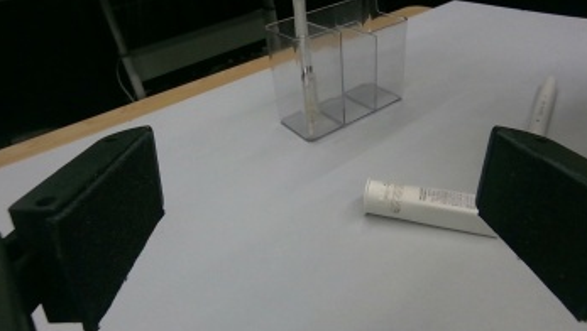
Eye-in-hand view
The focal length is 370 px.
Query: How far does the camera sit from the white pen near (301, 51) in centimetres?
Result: 30.5
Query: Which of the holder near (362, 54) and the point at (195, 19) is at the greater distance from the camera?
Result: point at (195, 19)
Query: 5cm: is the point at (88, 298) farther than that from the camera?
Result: yes
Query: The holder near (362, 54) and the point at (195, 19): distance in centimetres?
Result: 193.0
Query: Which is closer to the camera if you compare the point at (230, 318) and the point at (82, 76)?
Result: point at (230, 318)
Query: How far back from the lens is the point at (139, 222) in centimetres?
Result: 8.3
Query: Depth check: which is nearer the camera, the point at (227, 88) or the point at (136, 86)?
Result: point at (227, 88)
